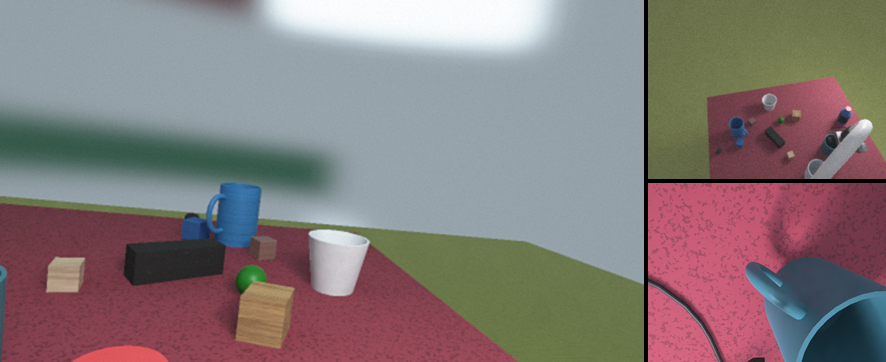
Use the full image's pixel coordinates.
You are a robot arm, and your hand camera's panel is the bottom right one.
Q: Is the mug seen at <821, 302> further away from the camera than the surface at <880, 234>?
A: nope
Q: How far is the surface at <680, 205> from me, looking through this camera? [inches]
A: roughly 6.0 in
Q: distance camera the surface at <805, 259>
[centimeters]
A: roughly 17.7 cm
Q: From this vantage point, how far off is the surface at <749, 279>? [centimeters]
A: roughly 11.7 cm
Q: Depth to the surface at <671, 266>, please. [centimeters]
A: roughly 16.4 cm
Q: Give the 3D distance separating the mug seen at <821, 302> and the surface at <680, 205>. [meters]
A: roughly 0.127 m
